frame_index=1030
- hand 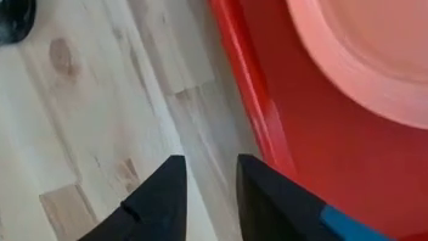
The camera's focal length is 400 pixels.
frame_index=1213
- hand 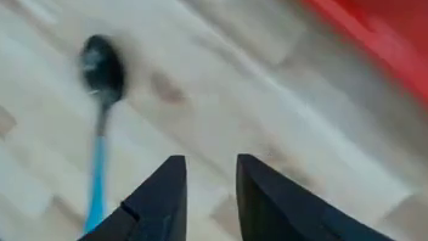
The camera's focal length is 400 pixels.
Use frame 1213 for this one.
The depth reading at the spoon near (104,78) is 31.5 cm.
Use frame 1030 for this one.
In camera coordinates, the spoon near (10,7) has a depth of 27.4 cm.
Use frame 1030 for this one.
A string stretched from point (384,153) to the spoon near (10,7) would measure 31.2 cm.
